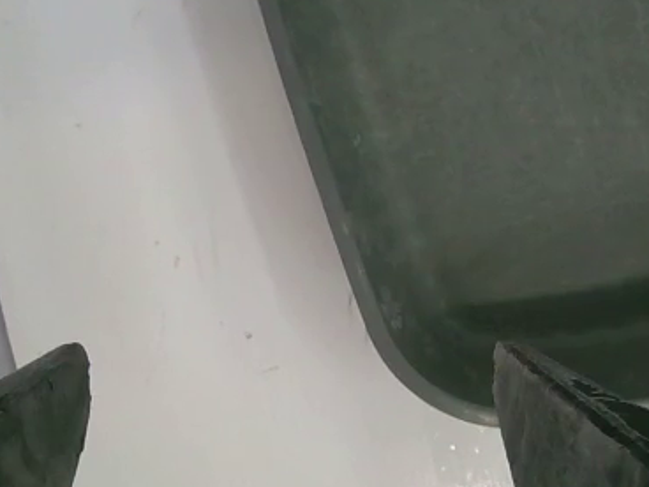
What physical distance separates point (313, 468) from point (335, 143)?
0.594 feet

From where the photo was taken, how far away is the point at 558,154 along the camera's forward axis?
32.1 cm

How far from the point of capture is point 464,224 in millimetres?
336

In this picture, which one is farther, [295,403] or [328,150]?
[295,403]

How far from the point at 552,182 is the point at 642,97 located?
0.052 metres

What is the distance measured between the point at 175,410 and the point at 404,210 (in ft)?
0.579

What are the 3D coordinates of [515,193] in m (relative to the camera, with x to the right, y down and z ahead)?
(0.090, -0.023, 0.328)

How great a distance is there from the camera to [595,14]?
312 mm

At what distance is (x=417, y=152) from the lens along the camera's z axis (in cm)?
33.8

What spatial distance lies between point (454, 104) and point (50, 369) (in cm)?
25.2

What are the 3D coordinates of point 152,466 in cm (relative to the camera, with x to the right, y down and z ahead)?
(-10.3, 13.3, 40.0)

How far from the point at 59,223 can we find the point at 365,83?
0.198 m

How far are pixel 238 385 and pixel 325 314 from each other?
2.60 inches

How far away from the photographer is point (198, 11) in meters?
0.364

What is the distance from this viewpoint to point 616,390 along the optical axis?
28.0 cm

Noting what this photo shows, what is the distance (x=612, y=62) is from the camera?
0.312m

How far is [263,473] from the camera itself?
15.01 inches

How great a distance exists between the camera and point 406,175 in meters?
0.341

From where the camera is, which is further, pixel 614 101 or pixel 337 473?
pixel 337 473

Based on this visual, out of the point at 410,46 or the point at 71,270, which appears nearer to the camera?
the point at 410,46

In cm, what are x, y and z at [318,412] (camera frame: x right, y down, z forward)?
(-0.3, 9.1, 36.9)

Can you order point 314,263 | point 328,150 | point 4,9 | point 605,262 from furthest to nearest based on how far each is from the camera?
point 4,9 > point 314,263 > point 605,262 > point 328,150

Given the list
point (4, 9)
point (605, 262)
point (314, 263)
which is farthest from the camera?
point (4, 9)
